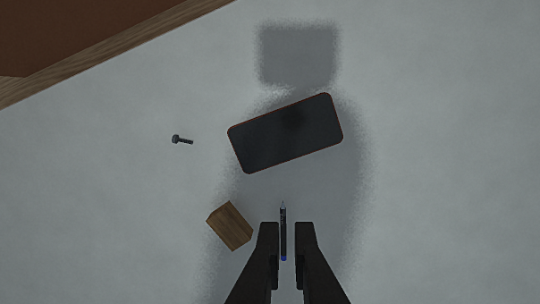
In the gripper frame, the vertical correction needed to align with the phone is 11 millimeters up.
The side of the gripper that the bolt is on is the left.
I need to move sideways to line up with the pen, and the move is 5 millimeters to the left.
Aligning the claw with pixel [225, 254] in the gripper's frame takes 94 millimeters to the left and 179 millimeters down.
The planar move that aligns the end effector with pixel [383, 9] is 115 millimeters to the right and 158 millimeters up.
The move that takes the tool tip to pixel [427, 295], in its own frame, is 226 millimeters to the right, 249 millimeters down and 227 millimeters forward.
